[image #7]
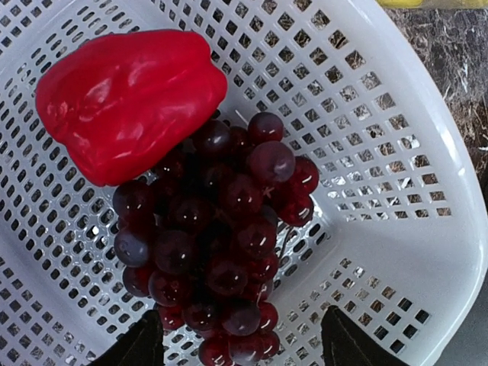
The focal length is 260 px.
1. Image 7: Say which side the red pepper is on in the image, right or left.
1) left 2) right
1)
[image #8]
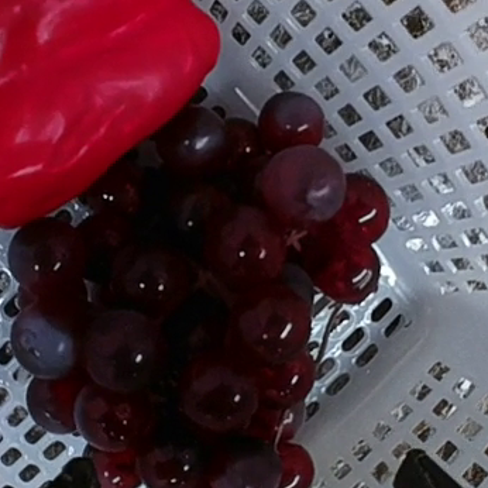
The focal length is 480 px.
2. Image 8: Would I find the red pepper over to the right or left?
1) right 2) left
2)
